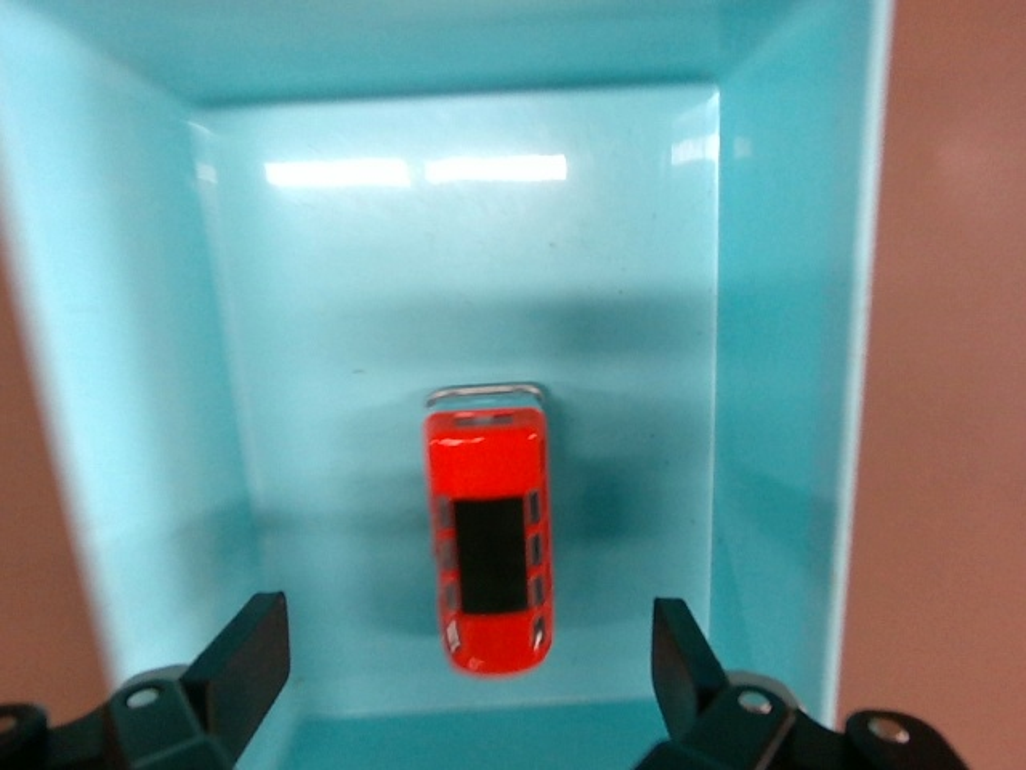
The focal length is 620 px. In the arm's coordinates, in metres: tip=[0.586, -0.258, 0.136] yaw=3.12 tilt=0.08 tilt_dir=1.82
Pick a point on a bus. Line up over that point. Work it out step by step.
Bus: pixel (489, 538)
Where the gripper would land: (482, 507)
Error right in the image ~ 0.002 m
Error up in the image ~ -0.012 m
Image right, in the arm's axes = (cos(yaw), sin(yaw)) = (cos(3.12), sin(3.12)) = (-1.000, 0.022)
Image up, in the arm's axes = (-sin(yaw), cos(yaw)) = (-0.022, -1.000)
Move = error right * image right + error up * image up = 0.002 * (-1.000, 0.022) + (-0.012) * (-0.022, -1.000) = (-0.002, 0.012) m
Goal = tip + move = (0.586, -0.258) + (-0.002, 0.012) = (0.584, -0.246) m
Distance to move = sqrt((-0.002)**2 + 0.012**2) = 0.012 m
Lined up to begin with (within 0.02 m)? 0.012 < 0.02, so yes
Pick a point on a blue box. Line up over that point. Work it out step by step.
Blue box: pixel (778, 403)
Where the gripper would land: (482, 507)
Error right in the image ~ 0.112 m
Error up in the image ~ 0.038 m
Image right, in the arm's axes = (cos(yaw), sin(yaw)) = (cos(3.12), sin(3.12)) = (-1.000, 0.022)
Image up, in the arm's axes = (-sin(yaw), cos(yaw)) = (-0.022, -1.000)
Move = error right * image right + error up * image up = 0.112 * (-1.000, 0.022) + 0.038 * (-0.022, -1.000) = (-0.113, -0.036) m
Goal = tip + move = (0.586, -0.258) + (-0.113, -0.036) = (0.473, -0.294) m
Distance to move = sqrt((-0.113)**2 + (-0.036)**2) = 0.119 m
Lined up to begin with (within 0.02 m)? 0.119 >= 0.02, so no
